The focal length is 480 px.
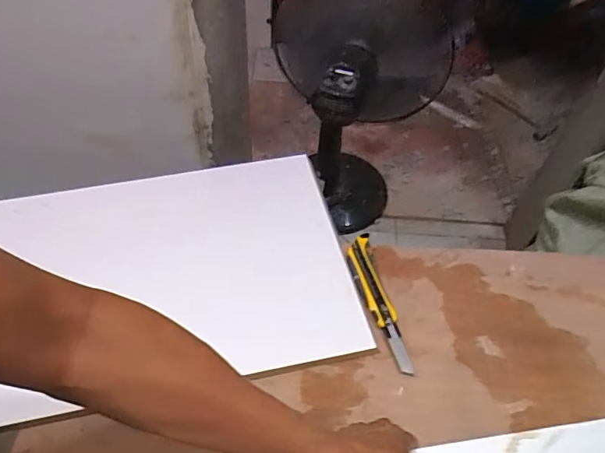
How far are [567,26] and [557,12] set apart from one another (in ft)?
0.183

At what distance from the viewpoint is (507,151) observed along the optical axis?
1566 millimetres

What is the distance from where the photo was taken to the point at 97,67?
2.902 feet

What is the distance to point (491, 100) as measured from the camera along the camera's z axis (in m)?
1.815

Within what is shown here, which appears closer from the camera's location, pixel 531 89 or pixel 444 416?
pixel 444 416

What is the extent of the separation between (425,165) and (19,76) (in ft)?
3.729

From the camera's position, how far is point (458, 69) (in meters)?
1.817

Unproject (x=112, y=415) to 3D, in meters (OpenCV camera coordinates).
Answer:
(-0.137, 0.136, 0.336)

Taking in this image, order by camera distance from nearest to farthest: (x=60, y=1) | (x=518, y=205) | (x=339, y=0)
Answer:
(x=60, y=1), (x=339, y=0), (x=518, y=205)

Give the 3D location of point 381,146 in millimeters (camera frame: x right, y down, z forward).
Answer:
(257, -261, 1576)

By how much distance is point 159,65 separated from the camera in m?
0.865

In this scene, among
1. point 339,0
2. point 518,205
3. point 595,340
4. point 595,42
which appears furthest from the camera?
point 595,42

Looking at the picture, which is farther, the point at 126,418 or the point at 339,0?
the point at 339,0

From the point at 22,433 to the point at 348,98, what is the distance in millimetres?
800

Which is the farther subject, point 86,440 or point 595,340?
point 595,340

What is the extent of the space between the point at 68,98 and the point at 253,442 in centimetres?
82.7

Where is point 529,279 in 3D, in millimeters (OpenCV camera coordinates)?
(326, 77, 707)

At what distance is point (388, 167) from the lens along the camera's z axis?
1524mm

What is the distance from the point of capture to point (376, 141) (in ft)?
5.181

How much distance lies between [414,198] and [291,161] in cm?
73.3

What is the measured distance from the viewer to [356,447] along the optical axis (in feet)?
1.341

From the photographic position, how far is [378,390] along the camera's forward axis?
601 mm

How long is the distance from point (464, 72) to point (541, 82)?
26.0cm
